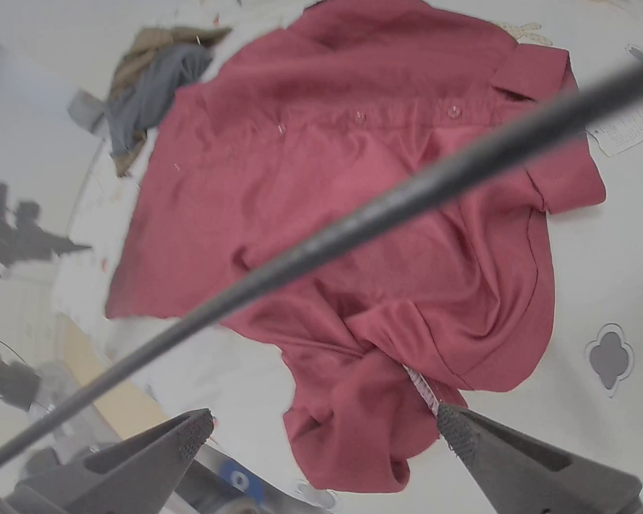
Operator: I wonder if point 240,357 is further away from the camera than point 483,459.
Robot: yes
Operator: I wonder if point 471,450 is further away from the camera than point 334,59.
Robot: no
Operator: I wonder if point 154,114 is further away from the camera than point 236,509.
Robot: yes
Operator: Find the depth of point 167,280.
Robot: Maybe 11.4 inches.
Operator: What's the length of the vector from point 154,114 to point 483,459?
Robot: Approximately 29.3 inches.
